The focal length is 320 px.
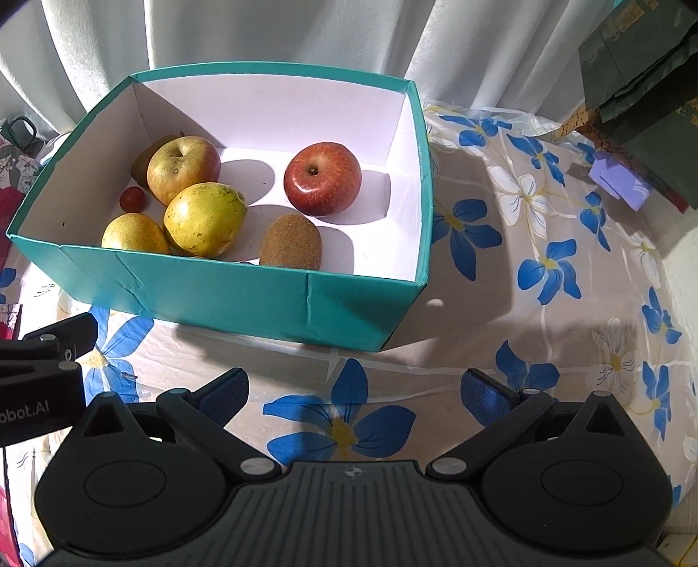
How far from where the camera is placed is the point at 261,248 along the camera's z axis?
244 millimetres

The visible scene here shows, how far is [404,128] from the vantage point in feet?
0.827

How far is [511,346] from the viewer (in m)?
0.258

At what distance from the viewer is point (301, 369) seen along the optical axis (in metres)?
0.231

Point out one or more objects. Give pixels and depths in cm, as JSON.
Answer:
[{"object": "fuzzy brown kiwi", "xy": [291, 240], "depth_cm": 23.5}, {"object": "glossy red apple", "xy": [322, 177], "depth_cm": 24.6}, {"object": "flower-printed tablecloth", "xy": [545, 270], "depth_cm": 29.9}]

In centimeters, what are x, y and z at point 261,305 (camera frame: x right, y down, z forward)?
(-5.0, 0.7, 17.6)

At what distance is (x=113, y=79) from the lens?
0.264m

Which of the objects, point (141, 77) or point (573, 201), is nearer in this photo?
point (141, 77)

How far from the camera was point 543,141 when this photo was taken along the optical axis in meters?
0.427

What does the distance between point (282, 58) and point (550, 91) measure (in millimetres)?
415

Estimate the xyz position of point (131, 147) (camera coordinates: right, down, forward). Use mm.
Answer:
(-239, -158, 267)

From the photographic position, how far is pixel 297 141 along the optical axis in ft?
1.007

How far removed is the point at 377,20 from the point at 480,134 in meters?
0.208

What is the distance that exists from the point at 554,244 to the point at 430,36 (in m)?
0.305

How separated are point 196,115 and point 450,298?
1.017 ft

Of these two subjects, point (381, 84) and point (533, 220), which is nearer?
point (381, 84)

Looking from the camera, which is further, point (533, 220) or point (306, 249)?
point (533, 220)

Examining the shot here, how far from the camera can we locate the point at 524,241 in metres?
0.315
